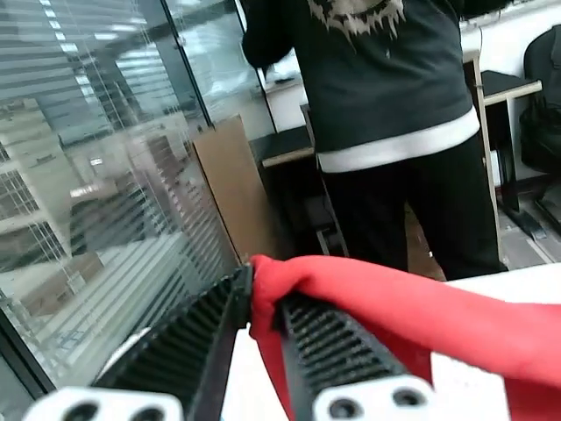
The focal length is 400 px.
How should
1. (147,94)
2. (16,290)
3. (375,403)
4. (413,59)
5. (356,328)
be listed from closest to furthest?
(375,403)
(356,328)
(16,290)
(413,59)
(147,94)

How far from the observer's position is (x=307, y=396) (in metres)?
0.080

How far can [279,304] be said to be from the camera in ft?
0.391

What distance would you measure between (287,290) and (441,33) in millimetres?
802

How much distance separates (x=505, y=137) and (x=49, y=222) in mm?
2038

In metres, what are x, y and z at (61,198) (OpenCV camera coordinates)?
(-0.351, -0.012, 0.670)

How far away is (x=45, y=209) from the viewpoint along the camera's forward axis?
0.634 m

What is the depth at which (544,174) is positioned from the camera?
2.046 meters

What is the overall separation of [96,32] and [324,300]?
0.924 m

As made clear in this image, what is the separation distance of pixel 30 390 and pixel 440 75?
2.840 feet

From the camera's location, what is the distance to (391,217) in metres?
0.964

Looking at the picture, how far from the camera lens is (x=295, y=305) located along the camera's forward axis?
0.371ft

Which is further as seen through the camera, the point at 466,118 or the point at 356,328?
the point at 466,118

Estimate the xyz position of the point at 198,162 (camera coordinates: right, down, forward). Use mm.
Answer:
(-215, -126, 1171)

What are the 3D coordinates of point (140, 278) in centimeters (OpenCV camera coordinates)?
(-26.7, 14.9, 81.6)

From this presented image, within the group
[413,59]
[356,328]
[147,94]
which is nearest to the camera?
[356,328]

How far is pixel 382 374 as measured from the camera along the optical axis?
8.2 cm

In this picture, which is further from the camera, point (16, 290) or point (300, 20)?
point (300, 20)

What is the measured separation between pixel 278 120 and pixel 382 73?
150.0cm

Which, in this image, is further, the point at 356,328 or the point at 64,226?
the point at 64,226

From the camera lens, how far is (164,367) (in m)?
0.086

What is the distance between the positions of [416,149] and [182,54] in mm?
796

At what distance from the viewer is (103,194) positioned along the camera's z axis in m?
0.772
